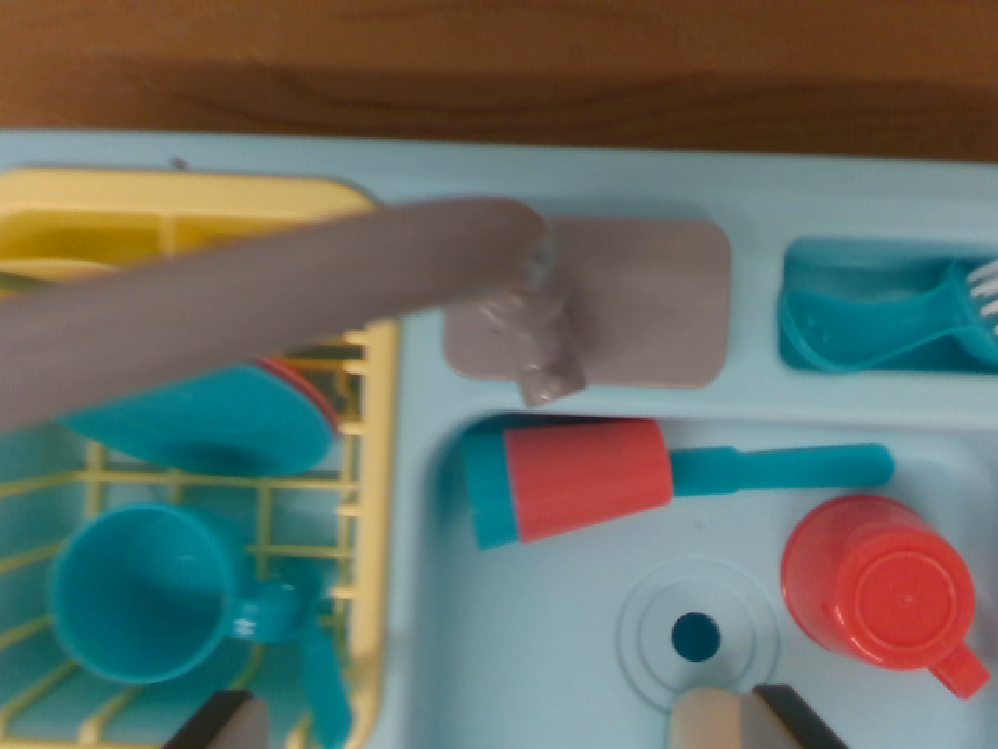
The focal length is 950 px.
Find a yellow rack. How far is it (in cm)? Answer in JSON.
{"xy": [375, 468], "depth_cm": 28.8}
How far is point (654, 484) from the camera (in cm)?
32.2
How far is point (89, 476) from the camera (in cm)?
35.0
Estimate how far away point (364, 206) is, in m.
0.29
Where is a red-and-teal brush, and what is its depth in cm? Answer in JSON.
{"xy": [571, 481], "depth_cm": 31.8}
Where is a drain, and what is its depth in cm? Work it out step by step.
Location: (696, 634)
Edge pixels: (620, 649), (771, 610)
Size in pixels = √((771 − 620)² + (649 − 610)²) = 156 px
True size ≈ 5.7 cm
Depth = focal length × true size / size in pixels = 950 × 5.7 / 156 = 34.7 cm
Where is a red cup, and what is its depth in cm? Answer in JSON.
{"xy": [878, 589], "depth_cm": 30.7}
